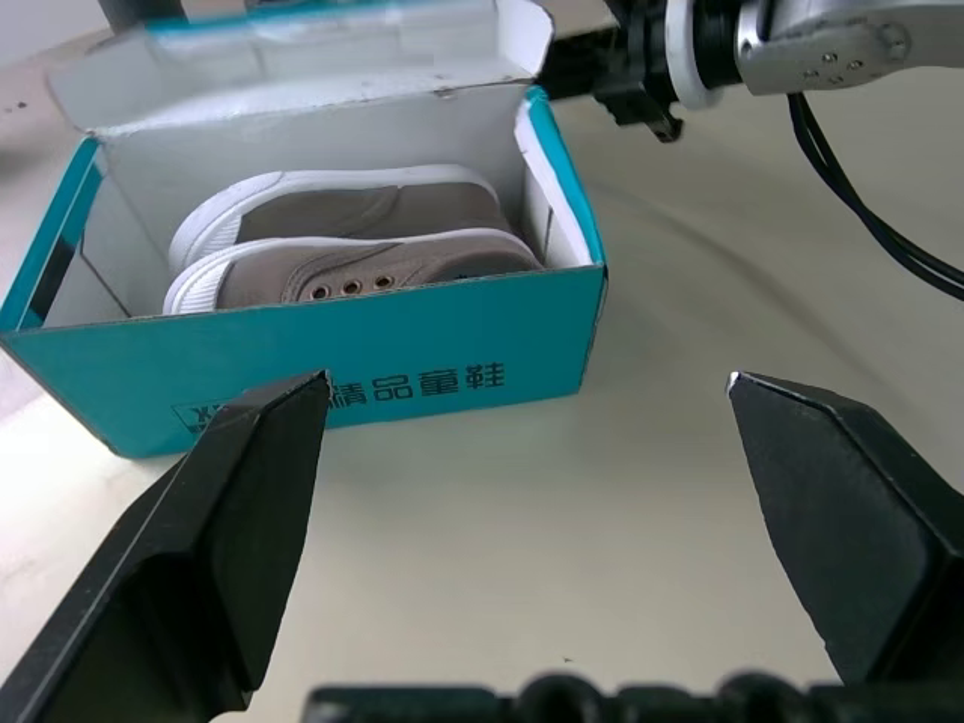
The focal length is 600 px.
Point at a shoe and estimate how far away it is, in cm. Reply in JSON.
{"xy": [419, 199], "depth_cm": 25.2}
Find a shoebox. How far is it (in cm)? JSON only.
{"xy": [196, 109], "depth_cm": 25.9}
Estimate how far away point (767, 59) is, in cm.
23.6
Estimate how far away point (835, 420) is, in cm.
7.5
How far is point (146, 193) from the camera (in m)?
0.262
